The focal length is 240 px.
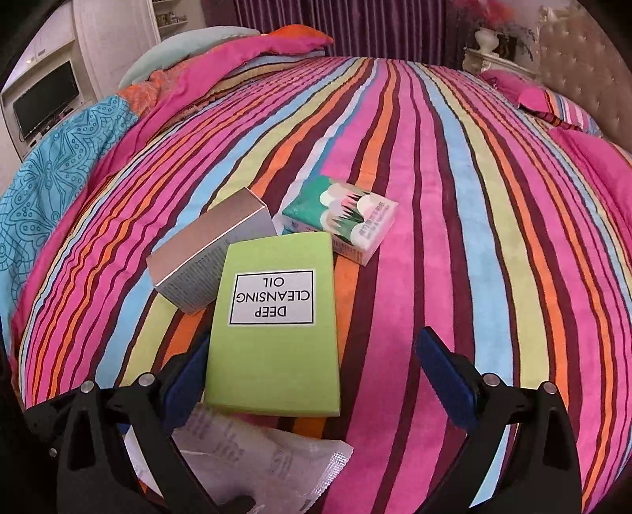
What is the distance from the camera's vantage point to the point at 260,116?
0.355 m

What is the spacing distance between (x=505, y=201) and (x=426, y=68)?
0.903 m

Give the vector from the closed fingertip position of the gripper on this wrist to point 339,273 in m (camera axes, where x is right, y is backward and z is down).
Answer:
(0.012, -0.033, -0.028)

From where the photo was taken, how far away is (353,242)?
0.499 feet

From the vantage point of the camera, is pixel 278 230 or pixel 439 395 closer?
pixel 439 395

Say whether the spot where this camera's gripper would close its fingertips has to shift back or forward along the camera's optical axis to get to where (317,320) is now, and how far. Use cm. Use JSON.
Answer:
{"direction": "back", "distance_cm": 3.3}

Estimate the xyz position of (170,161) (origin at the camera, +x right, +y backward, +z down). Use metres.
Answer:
(-0.239, -0.311, -0.159)

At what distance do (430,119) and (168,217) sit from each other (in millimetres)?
392

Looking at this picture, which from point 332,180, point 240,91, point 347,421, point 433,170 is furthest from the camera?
point 240,91

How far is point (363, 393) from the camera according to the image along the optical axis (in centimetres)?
11.6

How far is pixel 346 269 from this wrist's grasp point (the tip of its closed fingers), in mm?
49

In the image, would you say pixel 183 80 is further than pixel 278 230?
Yes

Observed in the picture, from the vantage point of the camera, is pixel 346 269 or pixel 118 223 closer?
pixel 346 269

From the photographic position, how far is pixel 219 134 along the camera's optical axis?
0.334 meters

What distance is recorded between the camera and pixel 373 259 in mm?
166

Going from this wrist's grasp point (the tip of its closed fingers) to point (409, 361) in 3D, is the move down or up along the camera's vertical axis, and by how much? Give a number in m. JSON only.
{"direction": "down", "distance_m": 0.020}

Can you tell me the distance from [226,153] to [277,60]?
64.3 cm

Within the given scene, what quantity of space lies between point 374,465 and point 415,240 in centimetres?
15.3

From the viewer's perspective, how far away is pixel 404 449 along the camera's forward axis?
9.4 cm

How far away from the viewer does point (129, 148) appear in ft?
1.184

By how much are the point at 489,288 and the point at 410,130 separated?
242 mm

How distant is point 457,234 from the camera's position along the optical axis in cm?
17.1

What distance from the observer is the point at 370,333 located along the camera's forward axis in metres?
0.136

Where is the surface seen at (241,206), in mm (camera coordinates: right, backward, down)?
(-49, -144, -34)

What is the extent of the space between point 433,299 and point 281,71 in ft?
2.996

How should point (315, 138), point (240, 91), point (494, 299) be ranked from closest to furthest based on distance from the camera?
point (494, 299)
point (315, 138)
point (240, 91)

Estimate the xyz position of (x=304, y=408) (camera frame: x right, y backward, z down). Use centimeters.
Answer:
(-0.5, -7.6, 5.3)
